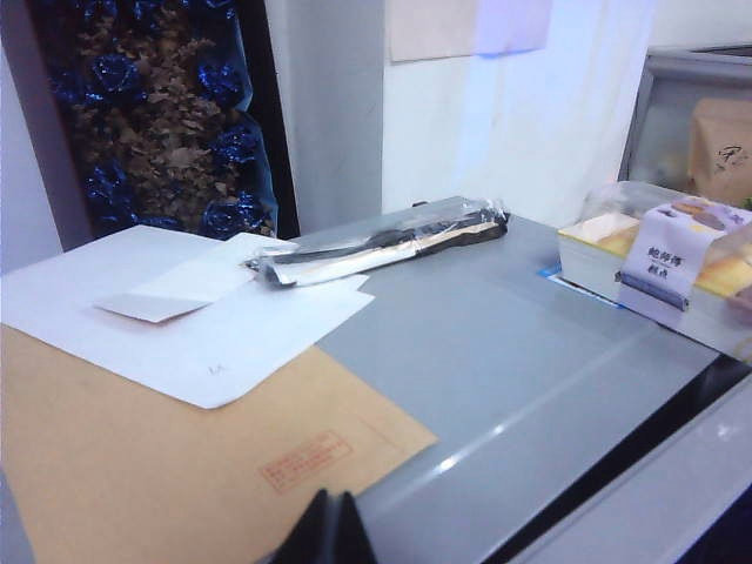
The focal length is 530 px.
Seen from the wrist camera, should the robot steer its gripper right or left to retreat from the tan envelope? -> right
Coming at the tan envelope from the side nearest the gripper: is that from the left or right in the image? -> right
